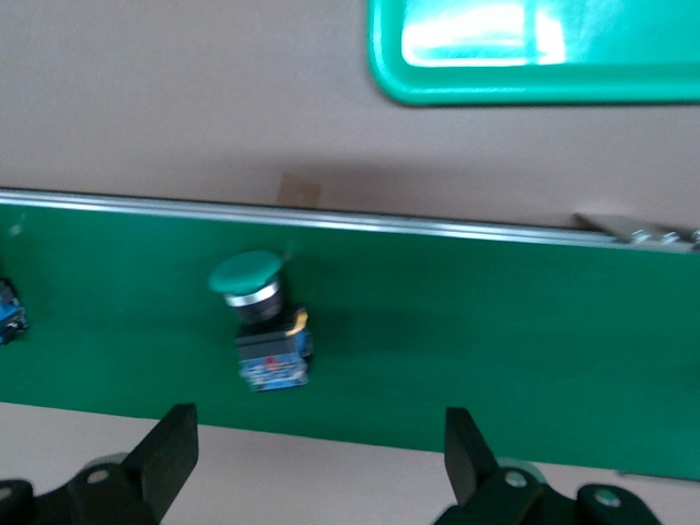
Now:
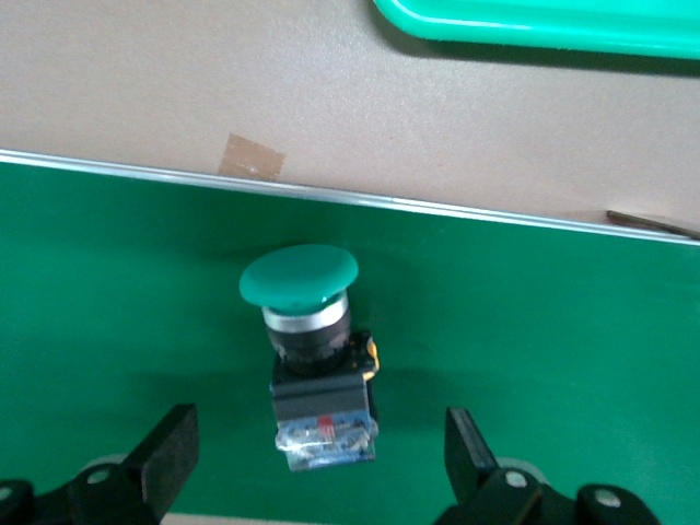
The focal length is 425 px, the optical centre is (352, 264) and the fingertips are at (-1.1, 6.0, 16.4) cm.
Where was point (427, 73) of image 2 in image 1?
[424, 123]
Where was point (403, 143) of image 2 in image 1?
[406, 173]
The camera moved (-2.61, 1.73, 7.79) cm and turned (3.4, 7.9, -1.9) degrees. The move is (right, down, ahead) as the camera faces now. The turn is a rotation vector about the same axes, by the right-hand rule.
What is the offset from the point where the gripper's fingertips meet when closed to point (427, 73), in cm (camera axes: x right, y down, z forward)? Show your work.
In image 1: (424, 123)
Lens distortion: small
Without the rotation = (424, 123) rotated by (-3.4, -7.9, 1.9) degrees = (368, 154)
Disparity in y = 154 − 73 = 81 px
Pixels from centre = 154 − 264 = -110 px
Depth = (focal length × move down − pixels from centre × move ahead) ÷ disparity = (425 × 1.73 − (-110) × 7.79) ÷ 81 = (735.25 − (-856.9)) ÷ 81 = 1592.15 ÷ 81 = 19.7 cm
Right of the camera = (x − centre x) × depth ÷ focal length = (427 − 352) × 19.7 ÷ 425 = 3.5 cm
Down from the camera = (y − centre y) × depth ÷ focal length = (73 − 264) × 19.7 ÷ 425 = -8.9 cm
From the fingertips = (right, down, depth) − fingertips = (3.5, -8.9, 19.7) − (-1.1, 6.0, 16.4) = (4.6, -14.9, 3.3) cm
Would closing now pinch that exact spot? no
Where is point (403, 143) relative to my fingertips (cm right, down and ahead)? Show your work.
In image 1: (406, 173)
Lens distortion: small
Without the rotation = (406, 173) rotated by (-3.4, -7.9, 1.9) degrees = (349, 201)
Disparity in y = 201 − 143 = 58 px
Pixels from centre = 201 − 264 = -63 px
Depth = (focal length × move down − pixels from centre × move ahead) ÷ disparity = (425 × 1.73 − (-63) × 7.79) ÷ 58 = (735.25 − (-490.77)) ÷ 58 = 1226.02 ÷ 58 = 21.1 cm
Right of the camera = (x − centre x) × depth ÷ focal length = (403 − 352) × 21.1 ÷ 425 = 2.5 cm
Down from the camera = (y − centre y) × depth ÷ focal length = (143 − 264) × 21.1 ÷ 425 = -6.0 cm
From the fingertips = (right, down, depth) − fingertips = (2.5, -6.0, 21.1) − (-1.1, 6.0, 16.4) = (3.6, -12.0, 4.7) cm
Would closing now pinch that exact spot? no
